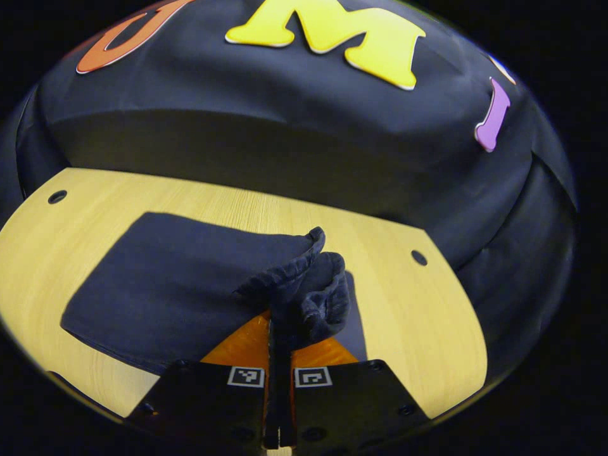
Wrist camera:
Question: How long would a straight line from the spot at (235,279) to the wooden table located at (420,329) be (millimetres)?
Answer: 291 millimetres

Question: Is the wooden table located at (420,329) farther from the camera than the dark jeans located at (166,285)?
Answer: Yes

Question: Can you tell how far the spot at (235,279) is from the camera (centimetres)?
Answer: 18.8 centimetres

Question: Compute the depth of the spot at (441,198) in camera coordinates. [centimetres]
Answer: 42.7 centimetres

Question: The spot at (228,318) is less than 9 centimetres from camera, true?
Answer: No

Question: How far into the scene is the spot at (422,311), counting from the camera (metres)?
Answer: 0.278 metres

